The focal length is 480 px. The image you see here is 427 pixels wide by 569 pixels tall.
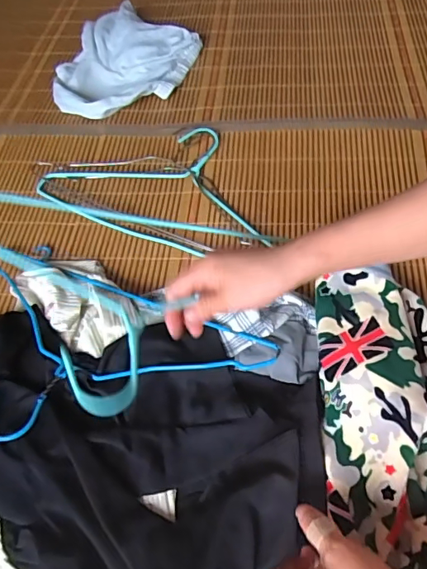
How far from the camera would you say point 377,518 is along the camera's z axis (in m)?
0.409

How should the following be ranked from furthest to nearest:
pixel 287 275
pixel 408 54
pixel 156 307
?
pixel 408 54 > pixel 156 307 > pixel 287 275

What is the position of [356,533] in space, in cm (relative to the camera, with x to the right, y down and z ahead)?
(11.9, 20.4, 41.3)

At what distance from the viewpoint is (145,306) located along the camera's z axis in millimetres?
559

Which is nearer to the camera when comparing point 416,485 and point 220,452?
point 416,485

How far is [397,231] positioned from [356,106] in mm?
410

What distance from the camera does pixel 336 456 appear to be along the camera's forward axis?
442 millimetres

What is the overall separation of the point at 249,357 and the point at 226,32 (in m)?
0.641

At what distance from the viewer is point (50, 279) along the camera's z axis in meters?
0.584

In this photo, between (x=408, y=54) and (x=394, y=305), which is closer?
(x=394, y=305)

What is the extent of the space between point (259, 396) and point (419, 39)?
698 mm

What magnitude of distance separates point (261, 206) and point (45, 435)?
1.230ft

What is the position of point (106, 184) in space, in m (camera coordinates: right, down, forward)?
(-0.153, -0.146, 0.681)

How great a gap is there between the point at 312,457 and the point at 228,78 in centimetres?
61.6

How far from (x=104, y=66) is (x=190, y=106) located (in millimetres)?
180

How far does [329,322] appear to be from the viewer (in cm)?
50.9

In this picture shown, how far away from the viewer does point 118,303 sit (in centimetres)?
55.0

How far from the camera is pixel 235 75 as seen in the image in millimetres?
788

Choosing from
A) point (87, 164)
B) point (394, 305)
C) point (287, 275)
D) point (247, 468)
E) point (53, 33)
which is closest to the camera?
point (287, 275)

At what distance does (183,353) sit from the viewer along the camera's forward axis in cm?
51.9

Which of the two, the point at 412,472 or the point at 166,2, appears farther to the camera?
the point at 166,2

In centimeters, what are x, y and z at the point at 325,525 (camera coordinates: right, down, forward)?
(8.6, 18.2, 38.0)

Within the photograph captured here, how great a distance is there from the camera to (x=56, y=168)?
0.692 metres
